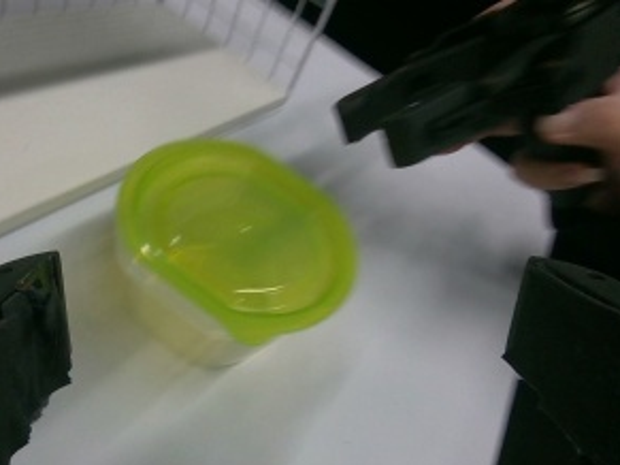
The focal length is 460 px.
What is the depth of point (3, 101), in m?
0.260
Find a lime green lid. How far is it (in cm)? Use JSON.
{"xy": [226, 225], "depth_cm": 20.2}
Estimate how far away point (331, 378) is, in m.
0.236
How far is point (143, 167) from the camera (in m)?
0.192
